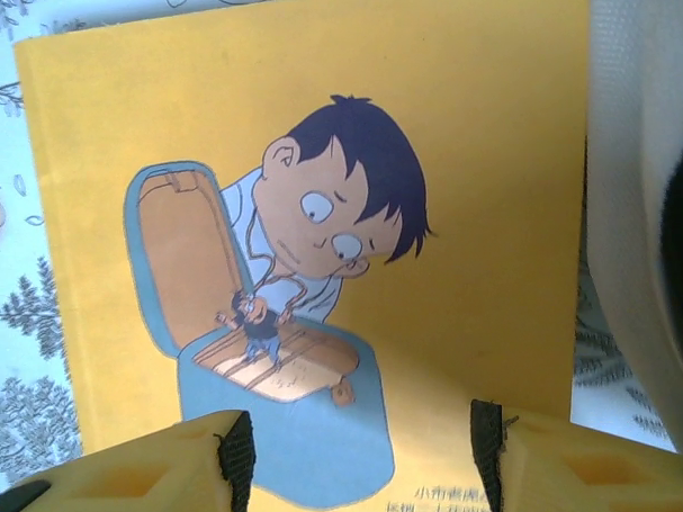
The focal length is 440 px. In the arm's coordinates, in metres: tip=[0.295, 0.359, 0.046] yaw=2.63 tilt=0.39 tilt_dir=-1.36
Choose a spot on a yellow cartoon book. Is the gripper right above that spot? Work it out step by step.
Yellow cartoon book: pixel (313, 198)
Going straight down, the gripper lands at: (382, 392)
Error right in the picture ~ -0.016 m
Error up in the picture ~ 0.048 m
Picture right, in the arm's axes = (cos(yaw), sin(yaw)) = (cos(2.63), sin(2.63)) = (-0.872, 0.490)
Picture up, in the arm's axes = (-sin(yaw), cos(yaw)) = (-0.490, -0.872)
Move = error right * picture right + error up * picture up = -0.016 * (-0.872, 0.490) + 0.048 * (-0.490, -0.872) = (-0.010, -0.050) m
Target = tip + move = (0.295, 0.359) + (-0.010, -0.050) = (0.285, 0.309) m
Distance to move = sqrt((-0.010)**2 + (-0.050)**2) = 0.051 m
Lined up (within 0.02 m)? 0.051 >= 0.02, so no
